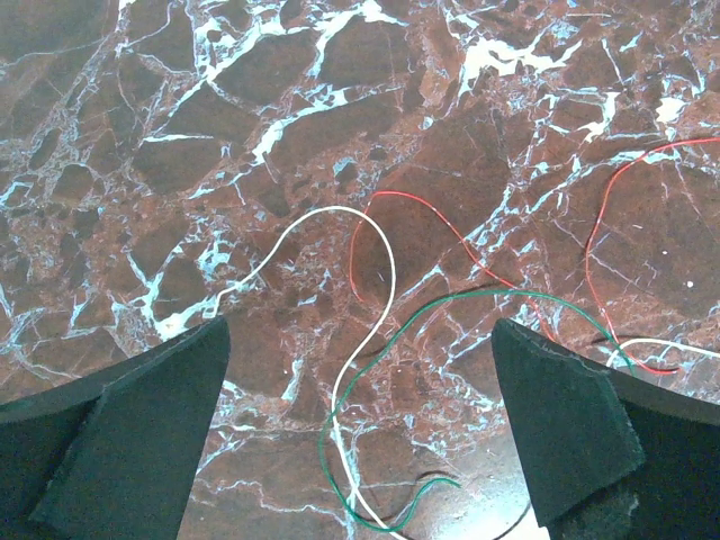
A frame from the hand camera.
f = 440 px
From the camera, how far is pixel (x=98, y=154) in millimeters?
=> Approx. 353mm
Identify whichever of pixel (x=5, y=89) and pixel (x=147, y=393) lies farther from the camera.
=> Pixel (x=5, y=89)
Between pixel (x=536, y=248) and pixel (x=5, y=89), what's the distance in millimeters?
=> Approx. 454mm
